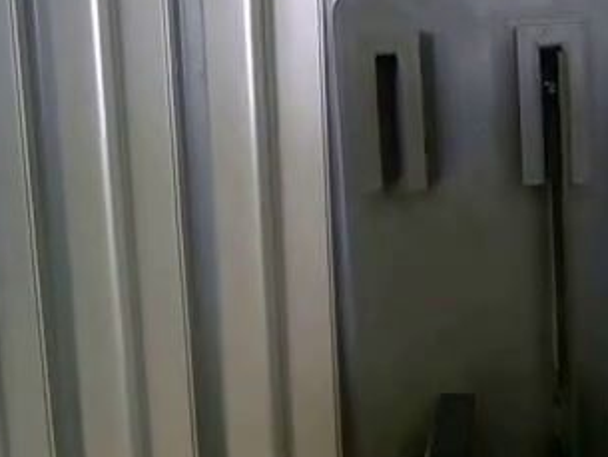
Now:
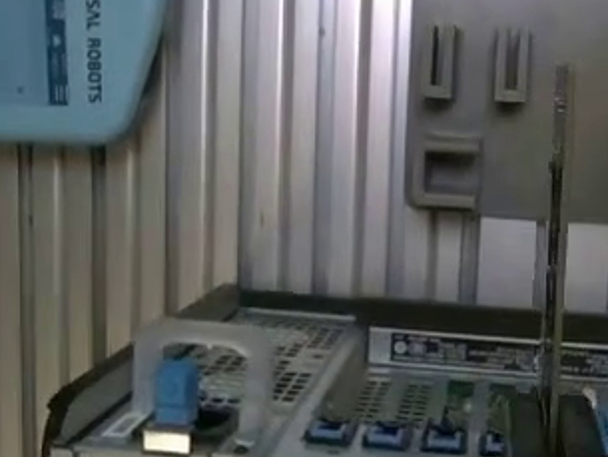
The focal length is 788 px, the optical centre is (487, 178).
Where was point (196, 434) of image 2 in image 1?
out of view
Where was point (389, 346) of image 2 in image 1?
out of view
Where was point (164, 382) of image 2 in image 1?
out of view
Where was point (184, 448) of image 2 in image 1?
out of view
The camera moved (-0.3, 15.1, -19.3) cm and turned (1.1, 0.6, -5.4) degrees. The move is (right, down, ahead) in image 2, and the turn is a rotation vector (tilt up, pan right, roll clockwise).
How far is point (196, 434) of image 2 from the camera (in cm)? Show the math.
Same point in image 1: out of view, so can't triangulate
Depth by eye ≈ 26.4 cm
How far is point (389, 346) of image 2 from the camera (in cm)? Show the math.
Same point in image 1: out of view, so can't triangulate
Depth by eye ≈ 40.3 cm
